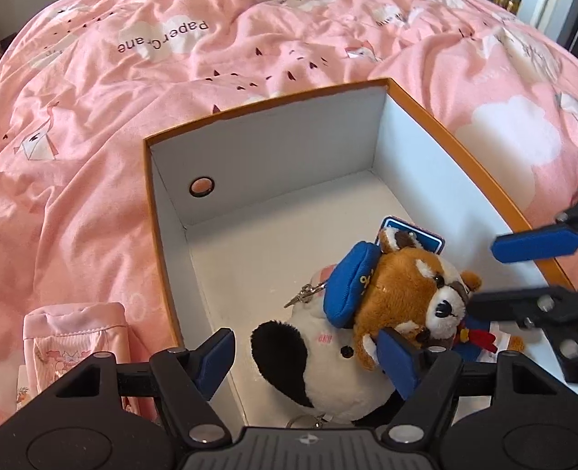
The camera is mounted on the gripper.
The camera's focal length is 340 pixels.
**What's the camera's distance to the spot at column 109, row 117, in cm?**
37.1 cm

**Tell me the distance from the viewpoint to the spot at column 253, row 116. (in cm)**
24.8 cm

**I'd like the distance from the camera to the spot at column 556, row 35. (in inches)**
48.1 in

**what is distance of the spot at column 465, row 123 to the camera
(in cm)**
29.5 cm

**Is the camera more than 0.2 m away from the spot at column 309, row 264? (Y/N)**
Y

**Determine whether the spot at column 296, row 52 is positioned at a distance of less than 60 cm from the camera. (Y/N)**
Y

